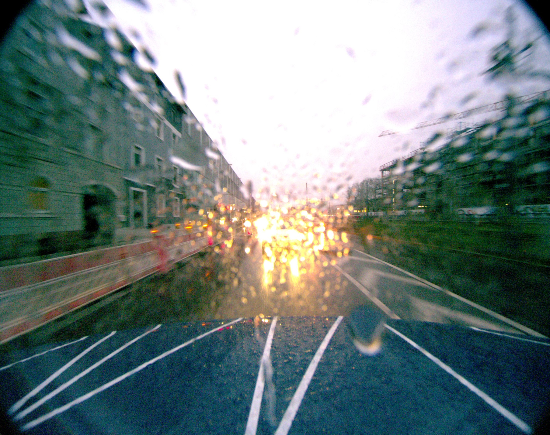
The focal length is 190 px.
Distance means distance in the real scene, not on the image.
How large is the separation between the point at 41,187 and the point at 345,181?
2428cm

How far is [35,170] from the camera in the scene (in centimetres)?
892

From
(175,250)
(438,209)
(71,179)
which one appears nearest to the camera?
(175,250)

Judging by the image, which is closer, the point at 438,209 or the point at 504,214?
the point at 504,214

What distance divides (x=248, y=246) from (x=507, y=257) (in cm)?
1459

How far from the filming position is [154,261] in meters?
5.17

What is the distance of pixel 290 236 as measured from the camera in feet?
33.5

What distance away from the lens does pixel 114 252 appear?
8742mm

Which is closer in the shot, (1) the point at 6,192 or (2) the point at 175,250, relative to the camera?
(2) the point at 175,250

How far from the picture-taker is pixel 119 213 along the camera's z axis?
45.9 ft

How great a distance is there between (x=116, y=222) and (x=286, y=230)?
12409 millimetres

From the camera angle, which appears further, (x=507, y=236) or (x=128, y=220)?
(x=128, y=220)

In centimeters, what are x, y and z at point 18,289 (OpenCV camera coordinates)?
(-337, 91, 253)

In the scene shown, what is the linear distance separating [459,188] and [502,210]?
51.6 metres

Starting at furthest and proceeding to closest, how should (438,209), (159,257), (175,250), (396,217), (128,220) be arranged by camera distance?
(438,209) > (396,217) > (128,220) > (175,250) > (159,257)

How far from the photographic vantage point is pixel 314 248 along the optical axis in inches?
369

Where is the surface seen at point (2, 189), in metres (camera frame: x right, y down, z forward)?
(-11.05, -1.19, 7.79)

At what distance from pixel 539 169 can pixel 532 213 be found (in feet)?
23.6

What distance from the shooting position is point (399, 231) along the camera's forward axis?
17489 mm

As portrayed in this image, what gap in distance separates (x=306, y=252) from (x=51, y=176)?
514 inches

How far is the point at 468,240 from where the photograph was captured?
1146 centimetres

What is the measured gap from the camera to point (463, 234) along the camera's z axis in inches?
565

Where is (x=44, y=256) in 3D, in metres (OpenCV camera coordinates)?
(-7.62, 1.19, 6.36)
